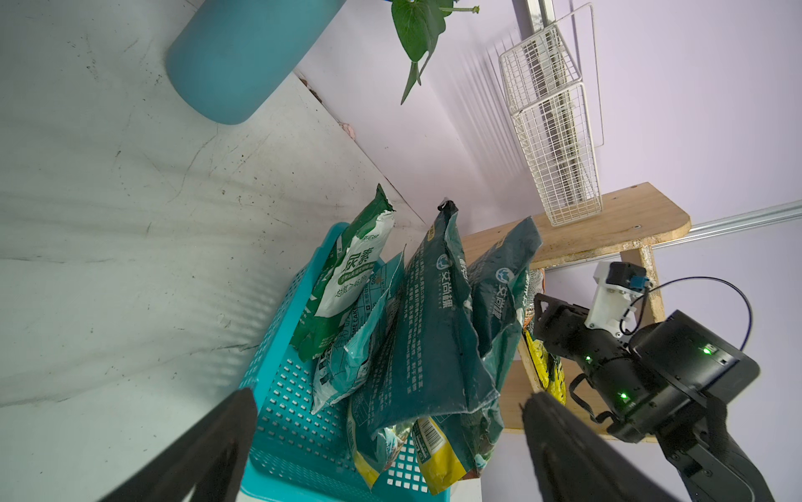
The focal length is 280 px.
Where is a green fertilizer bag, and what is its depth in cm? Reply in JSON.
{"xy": [352, 258], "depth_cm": 28.0}
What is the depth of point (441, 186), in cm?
70.1
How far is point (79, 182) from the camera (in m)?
0.242
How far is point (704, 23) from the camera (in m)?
0.413
